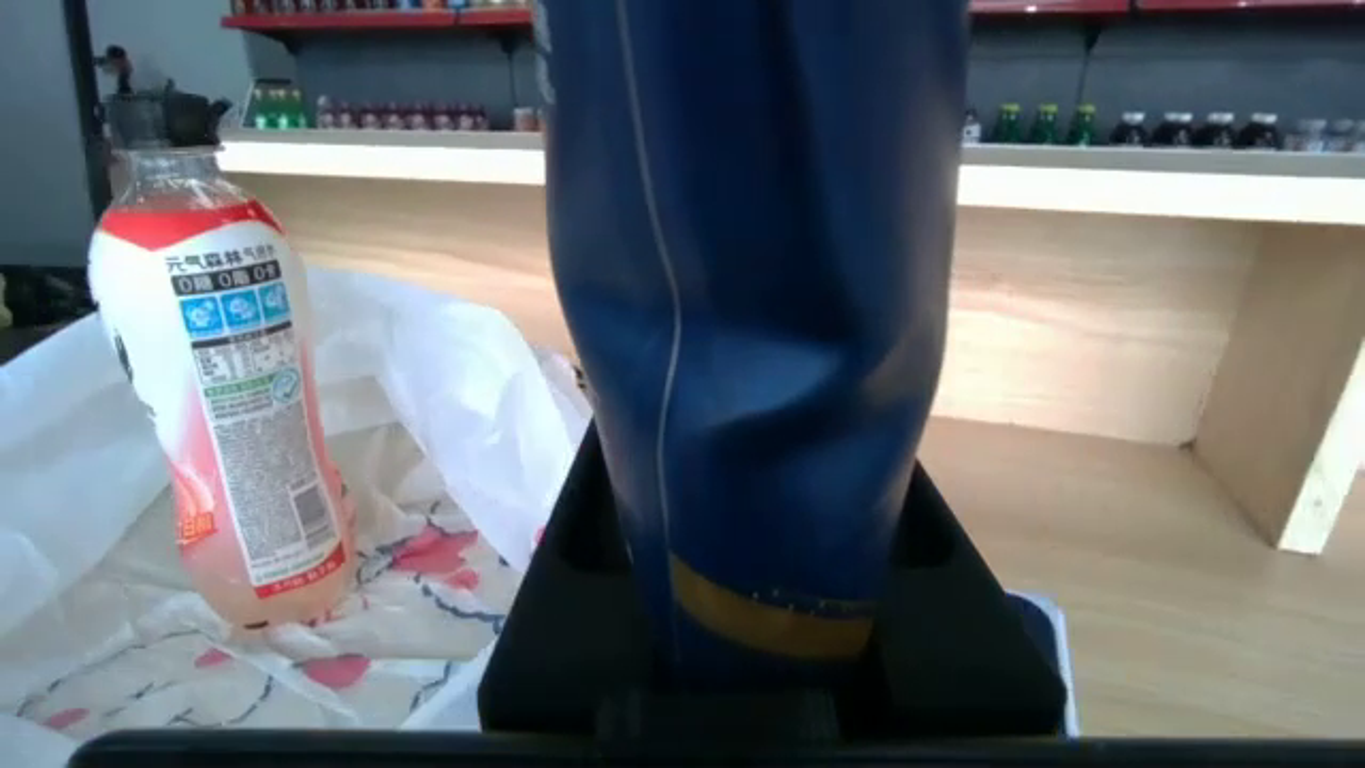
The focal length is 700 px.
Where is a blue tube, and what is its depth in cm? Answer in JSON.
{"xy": [756, 126], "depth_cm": 4.5}
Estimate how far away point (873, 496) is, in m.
0.059
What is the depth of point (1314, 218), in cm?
27.5
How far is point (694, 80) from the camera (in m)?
0.044
